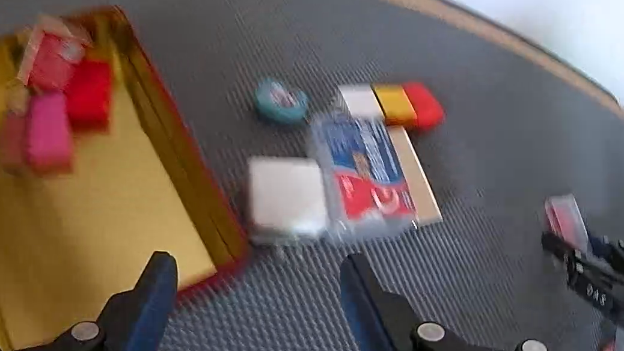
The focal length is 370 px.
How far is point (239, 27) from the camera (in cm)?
36.1
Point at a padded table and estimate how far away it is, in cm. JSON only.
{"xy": [264, 347], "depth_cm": 19.9}
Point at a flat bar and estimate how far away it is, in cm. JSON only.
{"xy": [420, 184], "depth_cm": 25.9}
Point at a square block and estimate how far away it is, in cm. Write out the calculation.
Location: (287, 193)
Opposite edges: (287, 157), (287, 241)
Size in the image = 241 - 157 = 84 px
True size ≈ 5.3 cm
Depth = focal length × true size / size in the image = 370 × 5.3 / 84 = 23.3 cm
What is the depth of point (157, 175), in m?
0.251
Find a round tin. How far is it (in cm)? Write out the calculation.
Location: (281, 101)
Opposite edges: (273, 122), (287, 88)
Size in the image = √((287 - 273)² + (122 - 88)²) = 37 px
True size ≈ 2.9 cm
Depth = focal length × true size / size in the image = 370 × 2.9 / 37 = 29.0 cm
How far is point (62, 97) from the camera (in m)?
0.253
